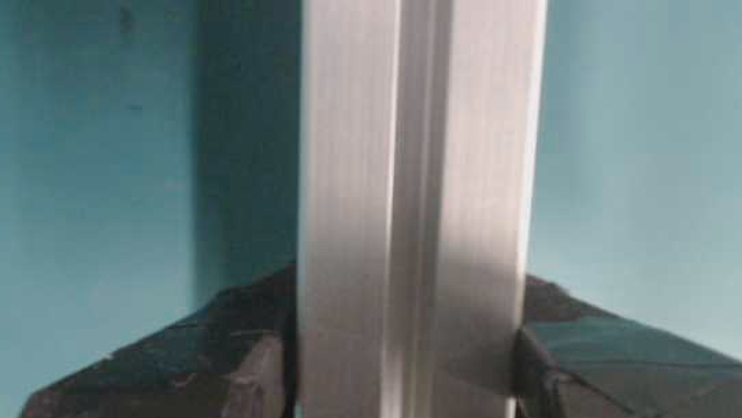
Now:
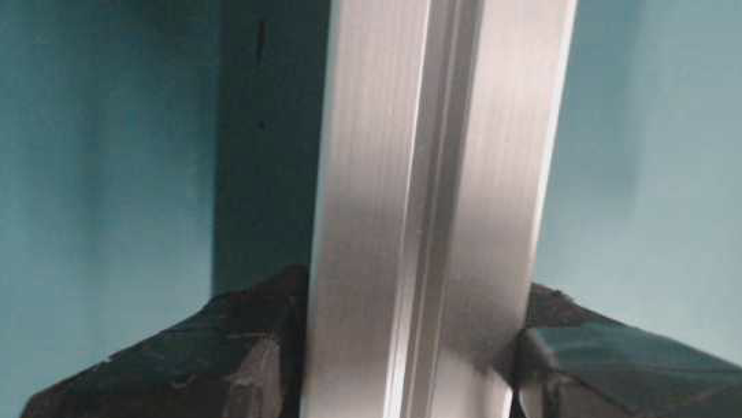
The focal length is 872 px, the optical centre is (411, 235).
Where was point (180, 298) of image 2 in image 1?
[76, 287]
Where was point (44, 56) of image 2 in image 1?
out of view
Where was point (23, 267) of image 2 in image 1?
out of view
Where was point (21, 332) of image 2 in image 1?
out of view
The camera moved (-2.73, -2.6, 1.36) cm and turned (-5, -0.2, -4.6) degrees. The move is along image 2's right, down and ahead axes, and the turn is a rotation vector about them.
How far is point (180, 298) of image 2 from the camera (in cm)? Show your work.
Match in image 1: (76, 287)
Lens distortion: small
With the camera's turn undone = (76, 287) rotated by (5, 0.2, 4.6) degrees = (79, 184)
Disparity in y = 184 - 298 = -114 px
Pixels from centre = 184 - 235 = -51 px
Depth = (focal length · move down - pixels from centre · move ahead) / disparity = (872 · (-2.6) - (-51) · 1.36) / (-114) = (-2267.2 - (-69.36)) / (-114) = -2197.84 / (-114) = 19.3 cm
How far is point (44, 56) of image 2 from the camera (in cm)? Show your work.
Match in image 1: out of view, so can't triangulate
Estimated depth ≈ 17.6 cm
